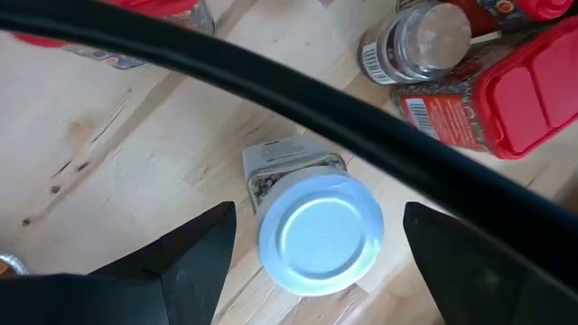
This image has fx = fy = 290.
If the tiny jar at (414,46) and the white-lidded jar at (318,210) traded places, would the white-lidded jar at (318,210) then be on the left or right of the tiny jar at (414,46) in the photo?
A. right
B. left
A
If a depth image from this camera shows near things brighter, would the white-lidded jar at (318,210) appear darker than the tiny jar at (414,46)?
A. no
B. yes
A
If the arm swaps the places of the white-lidded jar at (318,210) and the tiny jar at (414,46), which way does the white-lidded jar at (318,210) travel in the image, left or right?
A. left
B. right
B
